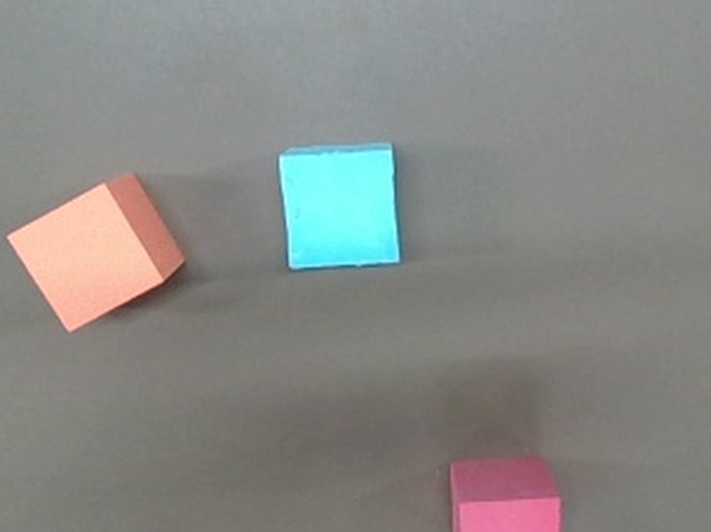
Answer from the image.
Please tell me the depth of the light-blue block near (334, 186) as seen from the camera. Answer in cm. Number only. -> 47.6
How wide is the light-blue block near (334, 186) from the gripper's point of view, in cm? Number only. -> 5.8
